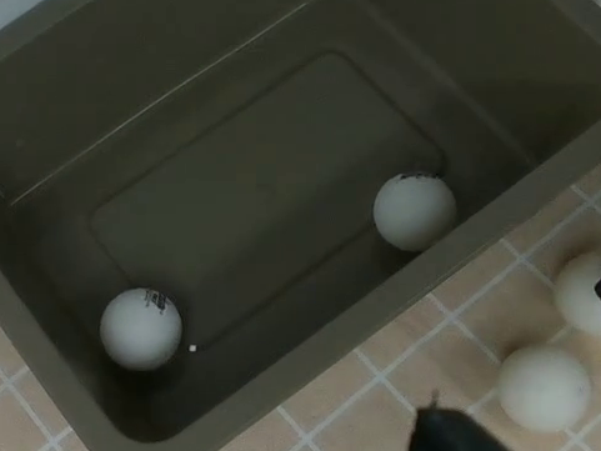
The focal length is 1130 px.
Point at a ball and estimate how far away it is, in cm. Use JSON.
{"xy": [141, 326], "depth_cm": 53.8}
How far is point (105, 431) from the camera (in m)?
0.460
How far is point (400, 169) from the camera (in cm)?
59.3
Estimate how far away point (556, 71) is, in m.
0.543
